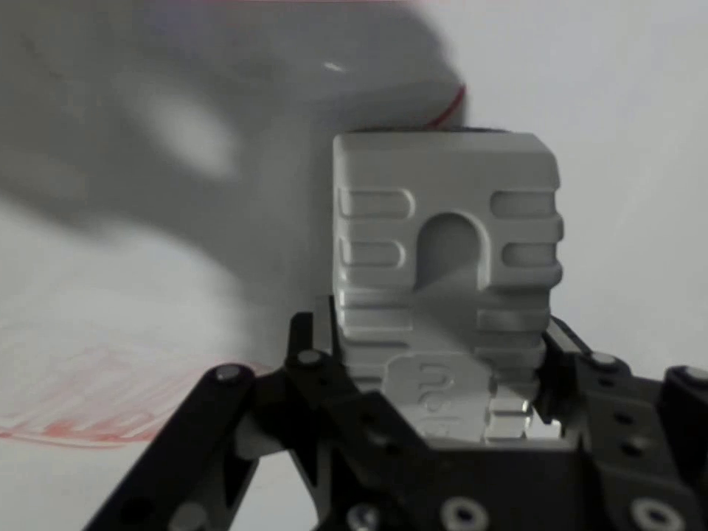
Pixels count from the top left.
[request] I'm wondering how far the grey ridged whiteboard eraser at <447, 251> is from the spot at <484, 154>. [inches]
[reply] 1.0 inches
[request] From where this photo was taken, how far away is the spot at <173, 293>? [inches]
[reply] 7.1 inches
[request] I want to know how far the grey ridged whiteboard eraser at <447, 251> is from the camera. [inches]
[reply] 5.3 inches
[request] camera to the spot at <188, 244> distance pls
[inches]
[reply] 6.7 inches
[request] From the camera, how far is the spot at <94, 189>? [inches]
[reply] 6.1 inches
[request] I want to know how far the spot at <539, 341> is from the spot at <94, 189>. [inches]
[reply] 5.2 inches
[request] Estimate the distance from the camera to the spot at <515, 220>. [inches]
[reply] 5.2 inches
